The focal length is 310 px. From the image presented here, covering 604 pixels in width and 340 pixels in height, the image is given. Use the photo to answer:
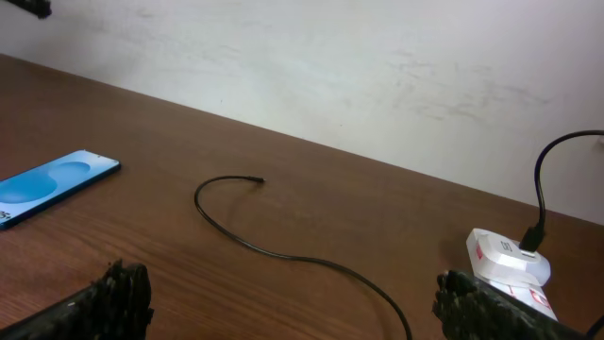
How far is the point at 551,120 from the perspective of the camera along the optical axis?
508 millimetres

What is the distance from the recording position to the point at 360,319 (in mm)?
291

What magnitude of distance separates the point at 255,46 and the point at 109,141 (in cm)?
31.3

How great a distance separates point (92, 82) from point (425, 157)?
77.6 cm

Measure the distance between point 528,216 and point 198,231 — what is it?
54.6 centimetres

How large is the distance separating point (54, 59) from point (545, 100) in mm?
1057

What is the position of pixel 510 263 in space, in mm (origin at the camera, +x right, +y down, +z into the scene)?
(223, 100, 321)

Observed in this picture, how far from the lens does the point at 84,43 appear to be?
70.8cm

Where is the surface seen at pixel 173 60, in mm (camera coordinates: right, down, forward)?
(-274, -234, 662)

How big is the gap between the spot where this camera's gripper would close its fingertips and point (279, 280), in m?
0.236

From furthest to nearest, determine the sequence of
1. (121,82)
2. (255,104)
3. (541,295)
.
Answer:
(121,82), (255,104), (541,295)

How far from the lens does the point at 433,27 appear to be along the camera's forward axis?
501 millimetres

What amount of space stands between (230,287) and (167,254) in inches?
3.09

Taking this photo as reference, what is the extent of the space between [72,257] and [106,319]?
28.3 centimetres

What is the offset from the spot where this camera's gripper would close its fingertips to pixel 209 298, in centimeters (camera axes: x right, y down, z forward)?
(-8.3, 8.5, 18.7)

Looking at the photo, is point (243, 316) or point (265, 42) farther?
point (265, 42)

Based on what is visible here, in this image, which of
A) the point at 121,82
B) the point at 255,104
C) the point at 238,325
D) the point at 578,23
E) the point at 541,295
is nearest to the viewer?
the point at 238,325

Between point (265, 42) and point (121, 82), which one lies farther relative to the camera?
point (121, 82)

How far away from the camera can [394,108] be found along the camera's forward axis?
0.572 m

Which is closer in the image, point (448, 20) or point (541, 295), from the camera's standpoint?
point (541, 295)

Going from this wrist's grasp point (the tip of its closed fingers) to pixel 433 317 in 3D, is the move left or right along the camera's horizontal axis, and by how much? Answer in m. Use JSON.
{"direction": "right", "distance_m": 0.137}

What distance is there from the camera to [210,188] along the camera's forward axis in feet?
1.436

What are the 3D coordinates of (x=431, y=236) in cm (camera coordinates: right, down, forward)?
(18.6, 9.5, 42.9)

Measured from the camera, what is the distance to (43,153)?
0.439 metres

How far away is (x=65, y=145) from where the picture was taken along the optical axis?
18.39 inches

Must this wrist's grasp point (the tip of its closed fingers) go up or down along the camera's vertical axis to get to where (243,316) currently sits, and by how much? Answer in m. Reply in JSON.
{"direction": "down", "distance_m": 0.097}

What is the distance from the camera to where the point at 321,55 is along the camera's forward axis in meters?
0.570
